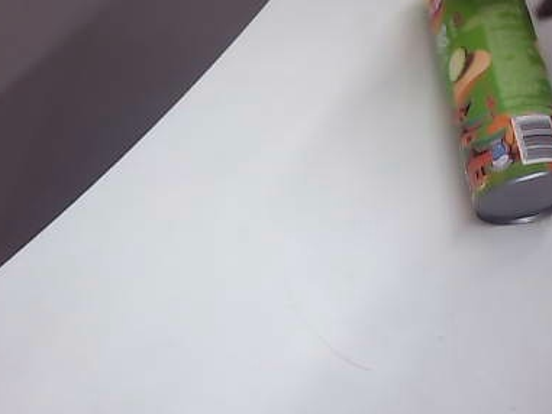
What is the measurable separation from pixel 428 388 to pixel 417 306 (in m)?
0.05

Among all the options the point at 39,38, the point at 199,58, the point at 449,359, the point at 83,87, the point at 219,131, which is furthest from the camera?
the point at 199,58

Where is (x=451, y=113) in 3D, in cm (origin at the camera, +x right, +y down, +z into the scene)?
(13.2, -7.0, 50.1)

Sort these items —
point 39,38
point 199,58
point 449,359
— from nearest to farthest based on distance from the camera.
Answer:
1. point 449,359
2. point 39,38
3. point 199,58

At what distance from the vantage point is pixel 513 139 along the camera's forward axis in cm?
41.4

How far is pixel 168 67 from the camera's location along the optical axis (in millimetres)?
1046

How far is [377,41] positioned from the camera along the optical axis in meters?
0.54

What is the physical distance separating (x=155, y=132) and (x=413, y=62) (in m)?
0.21

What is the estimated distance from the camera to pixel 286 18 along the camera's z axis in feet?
1.80

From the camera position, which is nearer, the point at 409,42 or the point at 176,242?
the point at 176,242

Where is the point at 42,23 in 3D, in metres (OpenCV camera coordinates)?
(-0.281, -0.220, 0.809)

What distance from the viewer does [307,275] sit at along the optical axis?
0.44m

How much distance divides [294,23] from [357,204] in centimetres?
17.1

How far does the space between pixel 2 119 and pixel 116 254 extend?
48.1 centimetres

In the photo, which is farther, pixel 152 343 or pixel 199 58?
pixel 199 58

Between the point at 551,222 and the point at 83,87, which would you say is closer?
the point at 551,222

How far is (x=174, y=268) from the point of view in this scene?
0.45m

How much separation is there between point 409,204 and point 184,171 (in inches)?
6.44

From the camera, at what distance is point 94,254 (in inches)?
17.84

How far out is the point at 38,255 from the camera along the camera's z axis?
45.4cm

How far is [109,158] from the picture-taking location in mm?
1058

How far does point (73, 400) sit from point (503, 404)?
10.53 inches

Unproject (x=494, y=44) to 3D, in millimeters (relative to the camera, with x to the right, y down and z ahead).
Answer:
(146, -109, 450)
